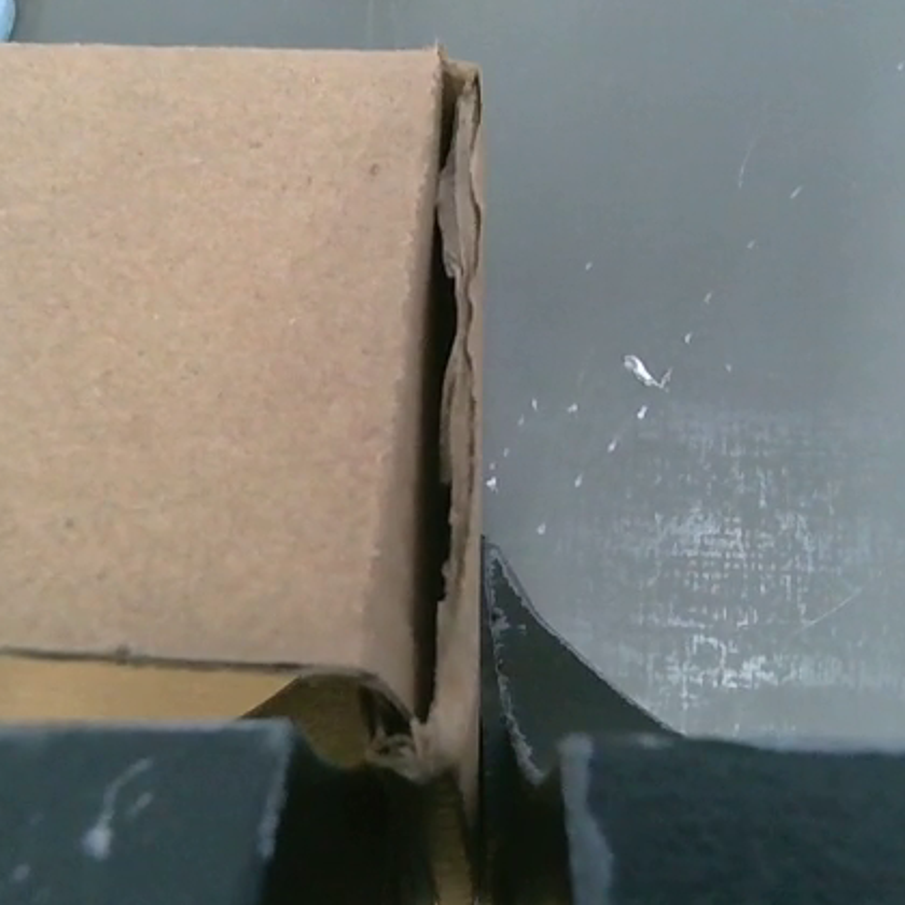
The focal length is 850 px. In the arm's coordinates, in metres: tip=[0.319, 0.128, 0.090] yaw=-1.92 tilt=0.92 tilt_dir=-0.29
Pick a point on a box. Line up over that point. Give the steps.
Box: pixel (134, 304)
Spot straight below the gripper: (461, 561)
Error right in the image ≈ -0.028 m
Error up in the image ≈ 0.031 m
Image right, in the arm's axes = (cos(yaw), sin(yaw)) = (cos(-1.92), sin(-1.92)) = (-0.342, -0.940)
Image up, in the arm's axes = (-sin(yaw), cos(yaw)) = (0.940, -0.342)
Move = error right × image right + error up × image up = -0.028 × (-0.342, -0.940) + 0.031 × (0.940, -0.342) = (0.039, 0.016) m
New position = tip + move = (0.319, 0.128) + (0.039, 0.016) = (0.358, 0.144) m
Distance to move = √(0.039² + 0.016²) = 0.042 m
Lined up before moving (within 0.02 m)? 0.042 ≥ 0.02, so no
